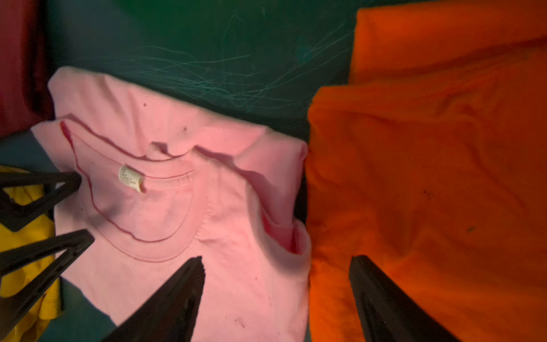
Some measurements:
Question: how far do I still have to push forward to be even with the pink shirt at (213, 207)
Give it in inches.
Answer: 2.5 inches

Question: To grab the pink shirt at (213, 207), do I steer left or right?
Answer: Left

